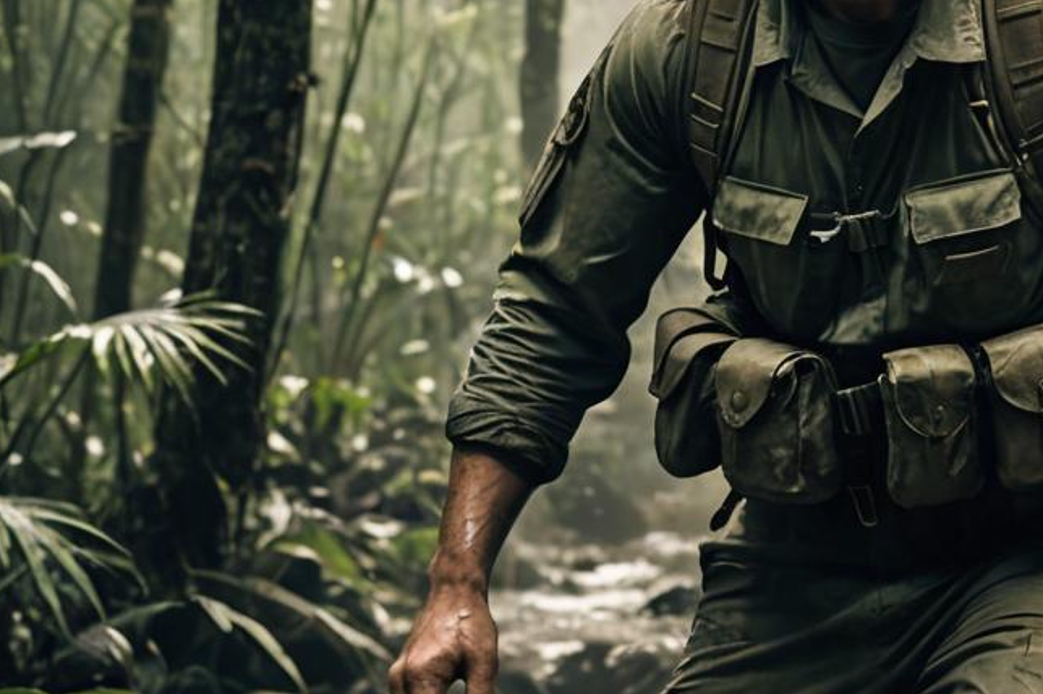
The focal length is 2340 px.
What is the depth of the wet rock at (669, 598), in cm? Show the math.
Endpoints: (645, 602), (697, 601)
Physical size ≈ 19.9 cm
Size in the image = √((697 - 645)² + (602 - 601)²) = 52 px
Distance from the camera = focal length × physical size / size in the image = 2340 × 19.9 / 52 = 895.5 cm
